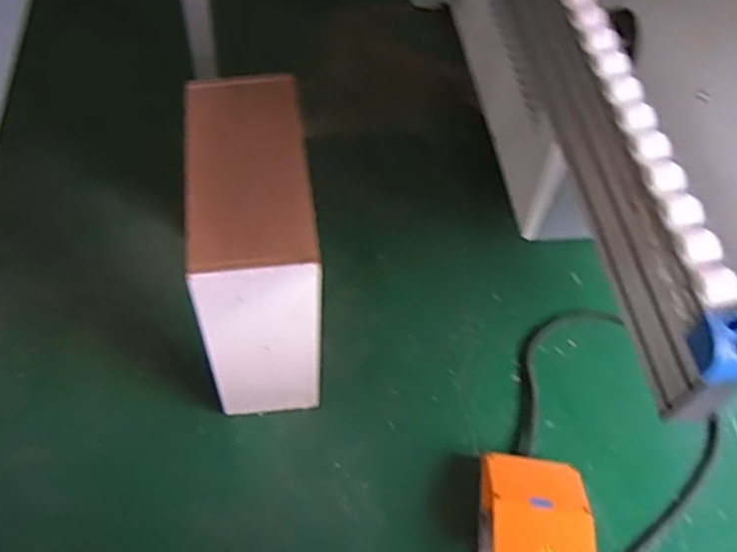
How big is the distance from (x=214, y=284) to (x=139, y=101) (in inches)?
35.60

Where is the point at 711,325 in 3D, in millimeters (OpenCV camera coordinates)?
(262, 38, 563)

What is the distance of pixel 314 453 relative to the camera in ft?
4.570

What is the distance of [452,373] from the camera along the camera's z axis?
4.893 ft

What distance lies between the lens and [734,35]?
0.886m

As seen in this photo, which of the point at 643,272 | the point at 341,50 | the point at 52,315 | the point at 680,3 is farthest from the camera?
the point at 341,50

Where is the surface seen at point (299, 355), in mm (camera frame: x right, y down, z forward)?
(-129, 141, 1210)

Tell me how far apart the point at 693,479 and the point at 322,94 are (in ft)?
4.351

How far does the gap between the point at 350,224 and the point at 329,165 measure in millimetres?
196

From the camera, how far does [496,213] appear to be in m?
1.776

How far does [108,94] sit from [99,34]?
0.597 ft

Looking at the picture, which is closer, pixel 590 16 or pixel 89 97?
pixel 590 16

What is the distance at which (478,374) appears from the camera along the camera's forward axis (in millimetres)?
1490

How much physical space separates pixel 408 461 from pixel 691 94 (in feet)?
2.719

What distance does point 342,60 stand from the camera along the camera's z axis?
2059 mm

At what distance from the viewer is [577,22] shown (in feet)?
2.487

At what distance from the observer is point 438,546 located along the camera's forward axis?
130.3cm

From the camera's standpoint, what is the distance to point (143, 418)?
4.618ft

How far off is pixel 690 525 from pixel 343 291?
83.6 cm

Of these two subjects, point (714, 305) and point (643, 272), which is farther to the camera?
point (643, 272)

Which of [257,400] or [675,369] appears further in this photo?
[257,400]

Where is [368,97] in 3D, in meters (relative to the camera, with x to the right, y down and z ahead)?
(-0.010, -0.525, 2.010)

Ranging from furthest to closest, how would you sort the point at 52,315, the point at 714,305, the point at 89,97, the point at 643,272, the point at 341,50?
the point at 341,50, the point at 52,315, the point at 89,97, the point at 643,272, the point at 714,305
